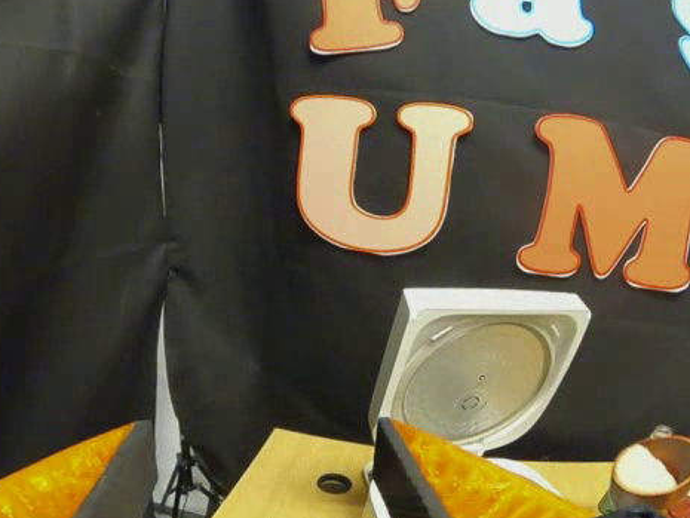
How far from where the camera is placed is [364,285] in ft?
2.806

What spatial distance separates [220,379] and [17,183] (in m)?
0.658

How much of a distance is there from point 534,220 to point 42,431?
2.952 ft

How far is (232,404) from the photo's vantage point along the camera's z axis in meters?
1.015

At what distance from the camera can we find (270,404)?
40.82 inches

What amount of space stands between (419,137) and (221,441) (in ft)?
2.897

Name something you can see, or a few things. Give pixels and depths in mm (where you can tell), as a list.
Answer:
- raised lid (484, 368): 481 mm
- wooden spoon (684, 453)

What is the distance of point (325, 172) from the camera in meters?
0.830

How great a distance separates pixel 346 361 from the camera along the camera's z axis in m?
0.907

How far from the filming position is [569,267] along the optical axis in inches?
30.24

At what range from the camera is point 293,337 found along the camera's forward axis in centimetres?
94.8

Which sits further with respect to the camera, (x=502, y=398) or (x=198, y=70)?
(x=198, y=70)

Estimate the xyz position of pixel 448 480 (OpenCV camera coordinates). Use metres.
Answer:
(0.031, 0.068, 0.115)

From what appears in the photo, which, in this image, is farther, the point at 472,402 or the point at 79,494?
the point at 472,402

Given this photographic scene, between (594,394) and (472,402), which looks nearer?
(472,402)

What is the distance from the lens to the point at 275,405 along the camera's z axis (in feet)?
3.357

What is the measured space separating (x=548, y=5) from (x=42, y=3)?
0.867 m

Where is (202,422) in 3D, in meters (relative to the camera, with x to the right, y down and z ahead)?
(-0.319, 0.442, 1.018)
